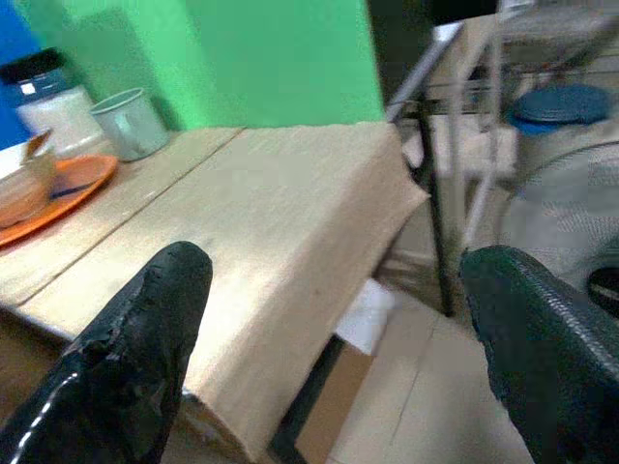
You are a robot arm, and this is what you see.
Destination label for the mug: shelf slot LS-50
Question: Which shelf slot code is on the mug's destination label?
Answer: The mug's destination label gives shelf slot LS-50.

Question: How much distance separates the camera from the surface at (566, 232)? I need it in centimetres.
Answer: The surface at (566, 232) appears at a camera distance of 68.5 cm.

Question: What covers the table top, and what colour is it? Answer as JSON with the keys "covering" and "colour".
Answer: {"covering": "paper-like sheet", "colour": "light brown"}

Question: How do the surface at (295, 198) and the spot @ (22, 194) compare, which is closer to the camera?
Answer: Between the surface at (295, 198) and the spot @ (22, 194), the lens is nearest to the surface at (295, 198).

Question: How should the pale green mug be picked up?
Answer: Grip it gently and keep it upright

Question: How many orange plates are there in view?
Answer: One

